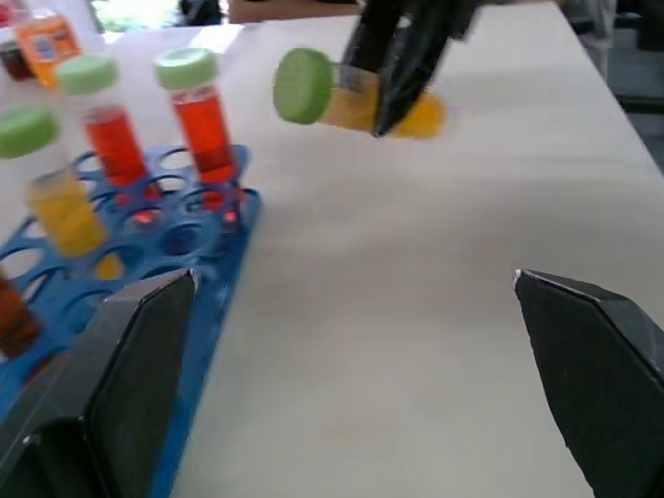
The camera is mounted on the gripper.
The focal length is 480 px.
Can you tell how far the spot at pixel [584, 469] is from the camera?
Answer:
Approximately 7.7 centimeters
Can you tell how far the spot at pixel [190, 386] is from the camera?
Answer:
Approximately 22.7 centimeters
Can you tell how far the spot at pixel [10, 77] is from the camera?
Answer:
Approximately 70.2 centimeters
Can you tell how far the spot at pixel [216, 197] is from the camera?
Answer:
Approximately 30.8 centimeters
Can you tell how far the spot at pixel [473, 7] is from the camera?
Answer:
Approximately 21.6 centimeters
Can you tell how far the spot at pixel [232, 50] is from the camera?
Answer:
Approximately 68.1 centimeters
